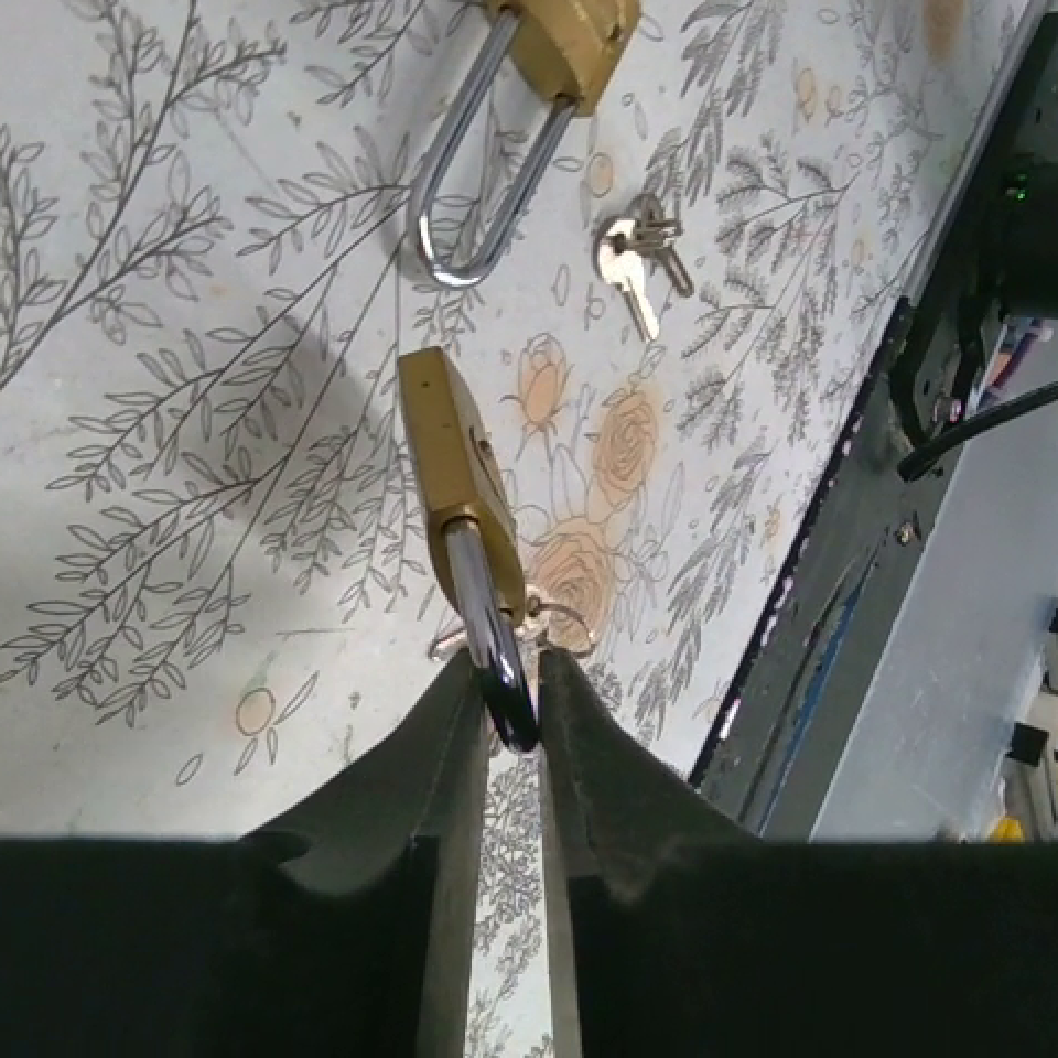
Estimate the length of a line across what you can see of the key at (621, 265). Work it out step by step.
Real size ≈ 2.4 cm
Opposite edges: (611, 223), (635, 322)
Size in the image = √((635 - 611)² + (322 - 223)²) = 102 px
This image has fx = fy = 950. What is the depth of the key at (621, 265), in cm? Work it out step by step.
Distance from the camera = focal length · real size / size in the image = 950 · 2.4 / 102 = 22.4 cm
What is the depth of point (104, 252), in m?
0.13
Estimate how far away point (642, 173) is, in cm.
21.8
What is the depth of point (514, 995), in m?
0.26
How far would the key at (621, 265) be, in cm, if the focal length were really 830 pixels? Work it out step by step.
Distance from the camera = focal length · real size / size in the image = 830 · 2.4 / 102 = 19.5 cm
